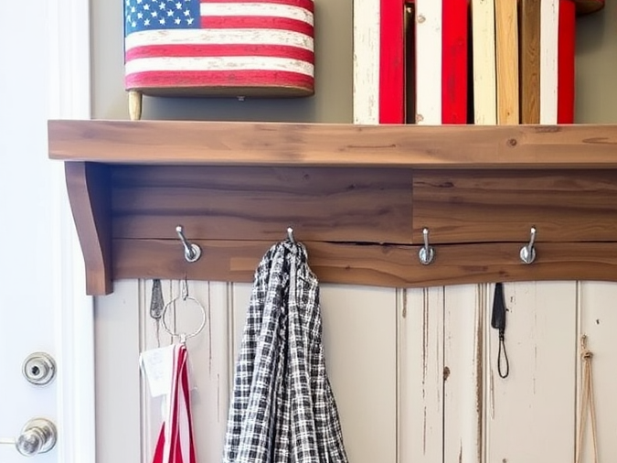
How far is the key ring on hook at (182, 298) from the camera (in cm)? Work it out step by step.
Edges: (182, 280), (182, 344)
Actual span ≈ 13.2 cm
Apparent span = 344 − 280 = 64 px
Focal length ≈ 1060 px
Distance from the camera = focal length × actual span / apparent span = 1060 × 13.2 / 64 = 218.6 cm
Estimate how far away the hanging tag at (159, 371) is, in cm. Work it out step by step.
Edges: (157, 347), (157, 398)
Actual span ≈ 10.2 cm
Apparent span = 398 − 347 = 51 px
Distance from the camera = focal length × actual span / apparent span = 1060 × 10.2 / 51 = 212.0 cm
